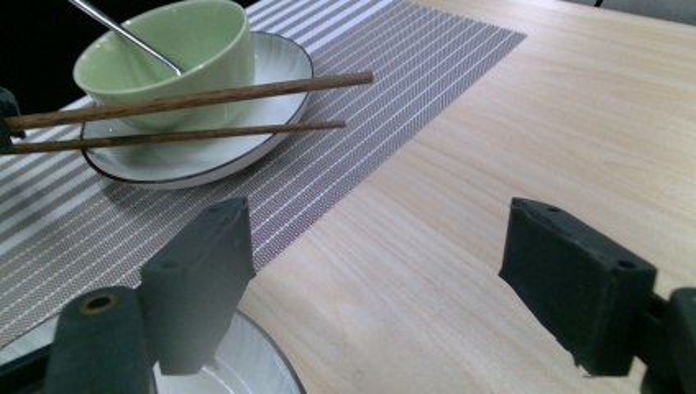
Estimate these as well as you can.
How far does pixel (595, 358) lie from the point of view of this shot (millimetres)?
64
How far is the green bowl at pixel (204, 41) from where the picture was taken (millimetres)?
294
From the camera's point of view, is pixel (419, 215) or pixel (340, 330) farther away?
pixel (419, 215)
between pixel (494, 105) and pixel (465, 197) which is further from camera
pixel (494, 105)
Please determine how far apart the green bowl at pixel (204, 41) and pixel (465, 197) are. Give it in millimetres.
243
Not the pixel distance, the real one: how far is pixel (419, 215) from pixel (340, 330) (millimetres)?
80
distance from camera to pixel (266, 209) (millimetres)?
233
please estimate depth for pixel (265, 61)
Give it in millimetres.
314
